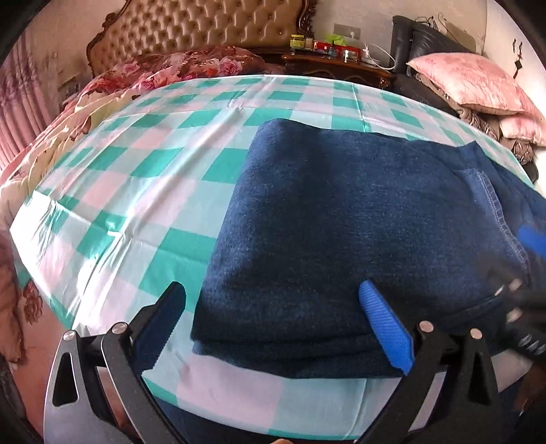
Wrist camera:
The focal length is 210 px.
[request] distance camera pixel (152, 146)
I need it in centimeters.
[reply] 24.2
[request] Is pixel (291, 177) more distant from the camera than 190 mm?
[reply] no
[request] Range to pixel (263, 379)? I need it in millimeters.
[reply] 91
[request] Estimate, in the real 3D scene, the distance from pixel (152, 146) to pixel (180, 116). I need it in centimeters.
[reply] 9.1
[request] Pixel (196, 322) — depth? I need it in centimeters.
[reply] 9.2
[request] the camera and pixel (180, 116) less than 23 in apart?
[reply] yes
